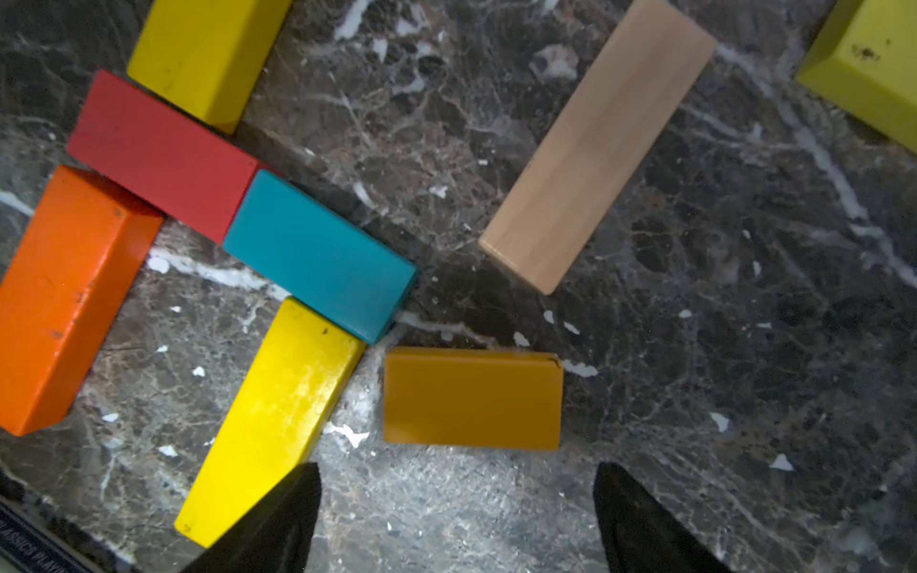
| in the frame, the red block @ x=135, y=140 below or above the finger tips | above |
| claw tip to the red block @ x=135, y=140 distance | 14.5 centimetres |
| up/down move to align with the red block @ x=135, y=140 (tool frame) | up 8.3 centimetres |
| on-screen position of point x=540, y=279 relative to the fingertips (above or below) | above |
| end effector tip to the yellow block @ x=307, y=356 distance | 6.1 centimetres |
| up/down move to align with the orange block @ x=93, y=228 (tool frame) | up 5.8 centimetres |
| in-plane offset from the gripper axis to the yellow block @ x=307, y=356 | left 5.1 centimetres; up 2.1 centimetres |
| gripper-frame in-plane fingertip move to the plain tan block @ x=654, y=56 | right 6.1 centimetres; up 10.5 centimetres |
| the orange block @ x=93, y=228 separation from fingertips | 14.3 centimetres |
